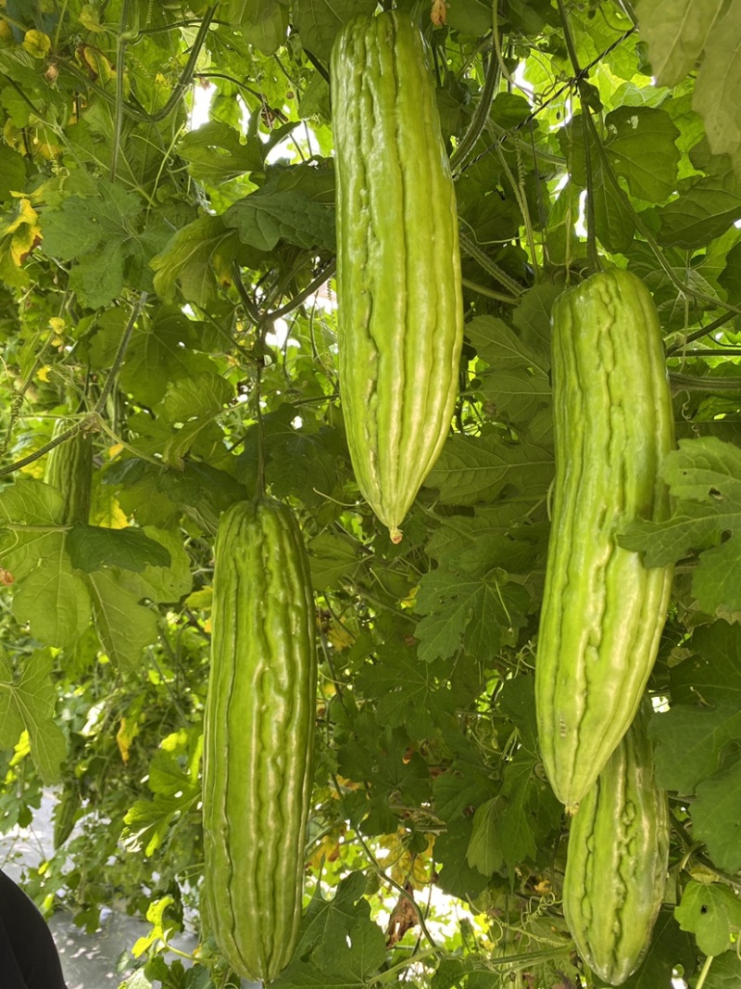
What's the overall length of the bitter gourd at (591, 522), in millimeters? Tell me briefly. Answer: The longest side of the bitter gourd at (591, 522) is approximately 290 mm.
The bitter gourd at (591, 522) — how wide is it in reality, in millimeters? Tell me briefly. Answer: Side to side, the width of the bitter gourd at (591, 522) is about 58 mm.
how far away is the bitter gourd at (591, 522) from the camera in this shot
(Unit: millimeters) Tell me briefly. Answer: The camera sees the bitter gourd at (591, 522) at a depth of 668 mm.
